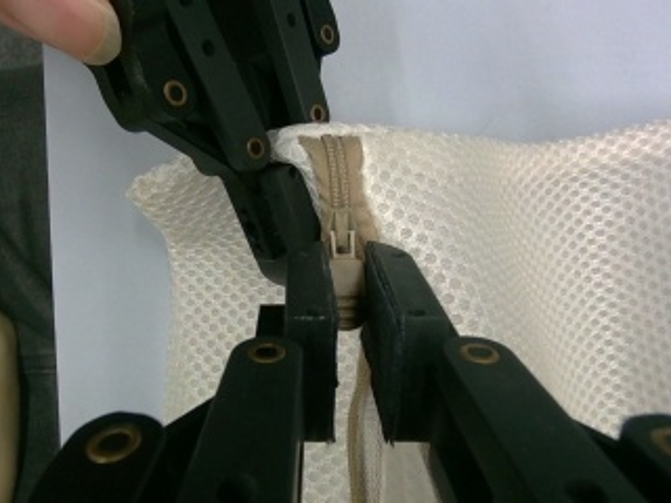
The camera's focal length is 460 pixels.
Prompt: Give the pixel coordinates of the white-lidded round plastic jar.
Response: I don't see any white-lidded round plastic jar in this image.

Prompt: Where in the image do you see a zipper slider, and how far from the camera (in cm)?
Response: (342, 254), 9.8 cm

